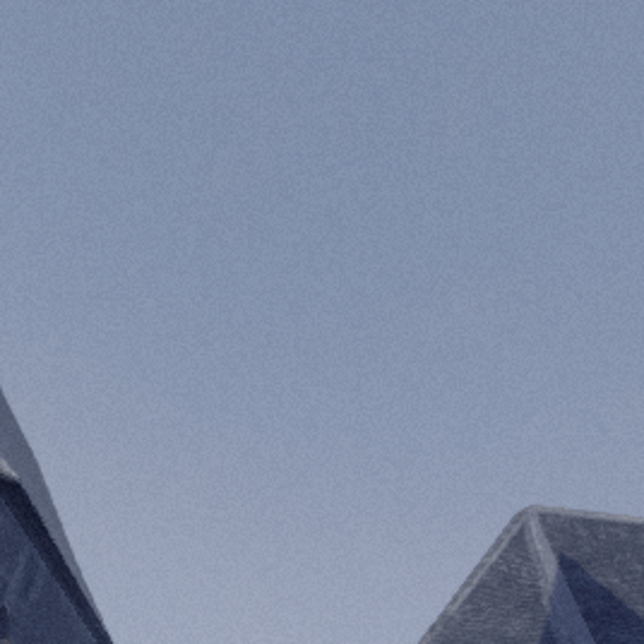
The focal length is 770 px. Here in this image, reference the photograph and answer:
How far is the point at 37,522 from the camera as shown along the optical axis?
36.0 feet

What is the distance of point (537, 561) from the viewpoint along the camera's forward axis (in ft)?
49.8

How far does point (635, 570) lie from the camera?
14.9 meters

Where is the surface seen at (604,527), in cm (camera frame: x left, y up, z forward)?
(-577, -449, 1680)

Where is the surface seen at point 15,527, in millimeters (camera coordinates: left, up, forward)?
(4598, -3126, 10659)

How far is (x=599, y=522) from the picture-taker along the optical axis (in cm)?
1704

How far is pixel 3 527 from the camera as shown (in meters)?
10.2

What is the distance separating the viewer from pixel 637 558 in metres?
15.5

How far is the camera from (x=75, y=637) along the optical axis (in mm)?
13700

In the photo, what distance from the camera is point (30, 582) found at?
11.3 metres

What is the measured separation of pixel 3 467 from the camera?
10.3 m
